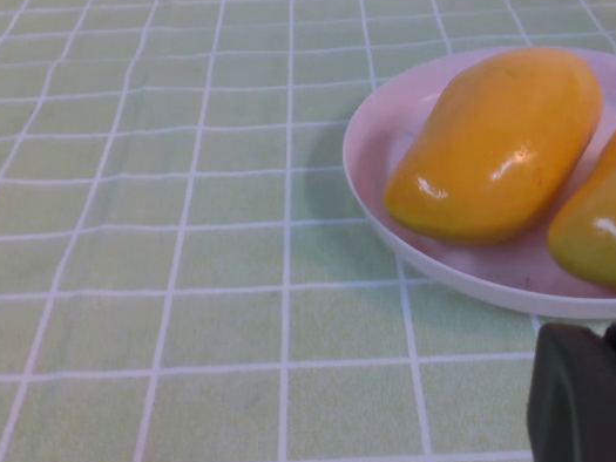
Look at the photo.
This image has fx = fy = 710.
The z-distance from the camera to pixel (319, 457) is 23.9 centimetres.
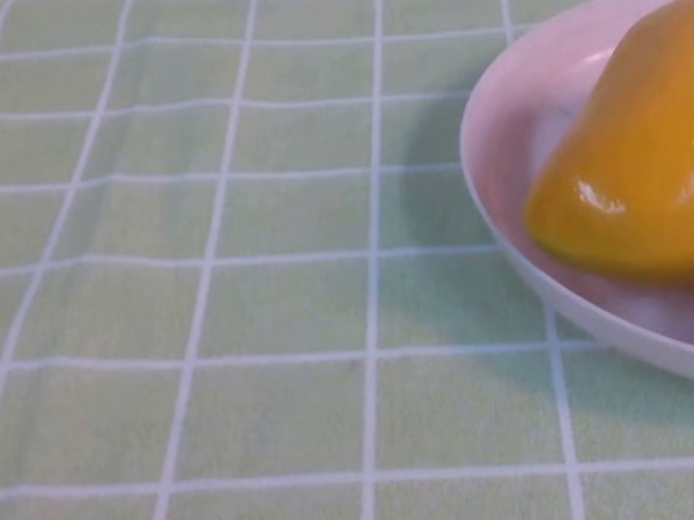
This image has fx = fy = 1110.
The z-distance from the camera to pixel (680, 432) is 26.8 centimetres.
